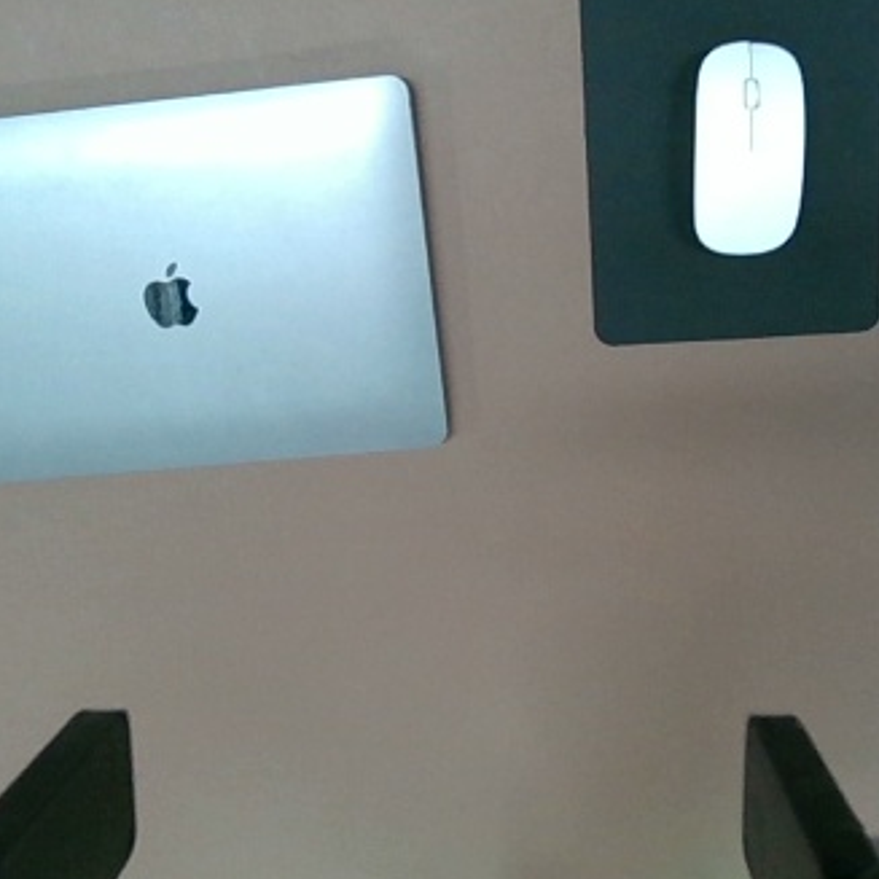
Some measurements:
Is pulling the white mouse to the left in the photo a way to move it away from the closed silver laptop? no
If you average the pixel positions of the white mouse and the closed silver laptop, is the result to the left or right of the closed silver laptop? right
